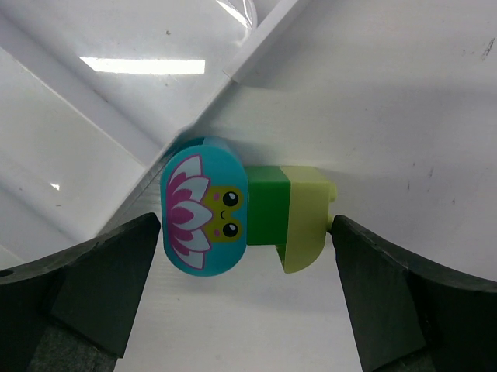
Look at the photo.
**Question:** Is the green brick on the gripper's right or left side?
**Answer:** right

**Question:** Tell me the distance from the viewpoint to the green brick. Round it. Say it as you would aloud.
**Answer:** thirteen centimetres

